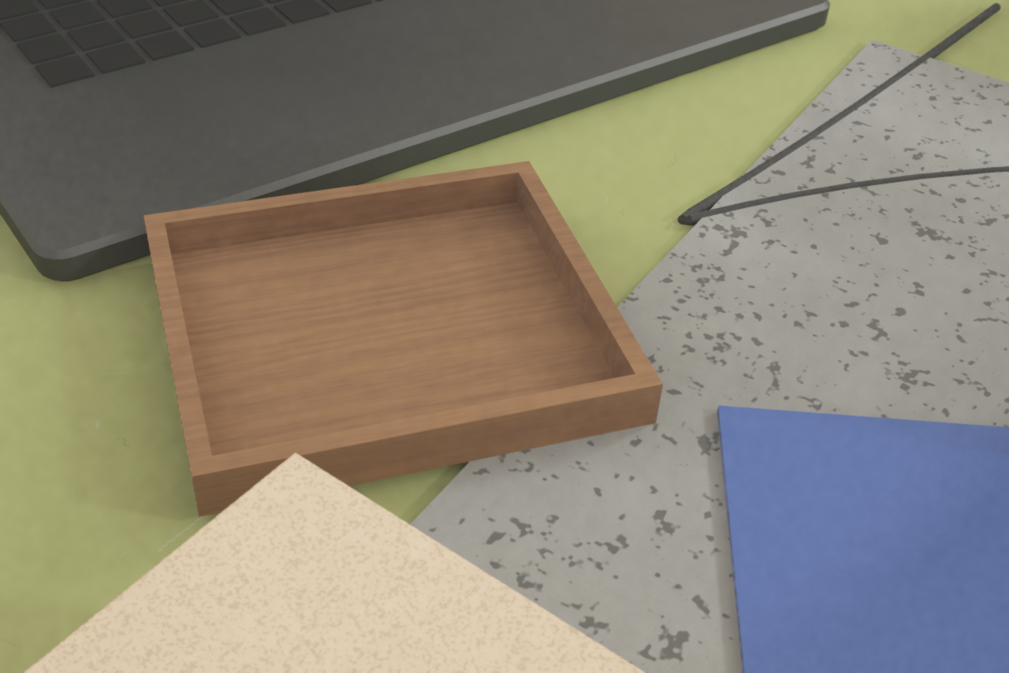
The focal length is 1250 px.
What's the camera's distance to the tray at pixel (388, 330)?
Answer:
35.9 cm.
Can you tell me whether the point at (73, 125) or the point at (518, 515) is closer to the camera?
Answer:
The point at (518, 515).
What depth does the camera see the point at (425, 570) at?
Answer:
22.1 cm.
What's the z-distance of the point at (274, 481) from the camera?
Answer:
23.6 cm.
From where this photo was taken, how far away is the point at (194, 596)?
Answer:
21.5 cm.
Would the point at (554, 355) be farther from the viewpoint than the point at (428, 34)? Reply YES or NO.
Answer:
NO.
